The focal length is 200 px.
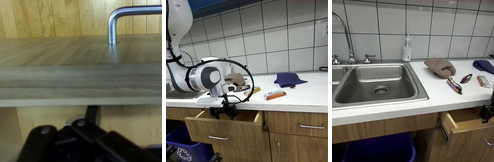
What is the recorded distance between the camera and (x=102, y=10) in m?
0.86

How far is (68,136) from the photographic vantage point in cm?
11.2

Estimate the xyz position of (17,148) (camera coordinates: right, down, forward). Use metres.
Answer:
(-0.073, 0.079, 0.254)

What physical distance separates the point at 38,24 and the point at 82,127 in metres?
0.90

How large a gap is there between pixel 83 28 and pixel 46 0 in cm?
19.2

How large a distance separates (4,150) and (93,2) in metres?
0.76

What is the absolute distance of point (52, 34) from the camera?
0.95m

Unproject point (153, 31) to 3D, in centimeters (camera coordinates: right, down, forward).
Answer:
(31.9, -21.9, 84.6)

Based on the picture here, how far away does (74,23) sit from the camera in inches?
35.75

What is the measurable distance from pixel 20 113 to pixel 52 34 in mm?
729

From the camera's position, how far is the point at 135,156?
0.255 ft

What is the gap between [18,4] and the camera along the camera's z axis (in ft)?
3.07

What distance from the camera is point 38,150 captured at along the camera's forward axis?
9.6cm

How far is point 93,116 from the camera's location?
0.12m

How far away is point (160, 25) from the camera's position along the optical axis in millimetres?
832

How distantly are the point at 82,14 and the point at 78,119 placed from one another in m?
0.83

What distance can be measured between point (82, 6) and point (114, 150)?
0.87m

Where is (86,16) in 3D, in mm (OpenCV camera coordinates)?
(25, -282, 887)
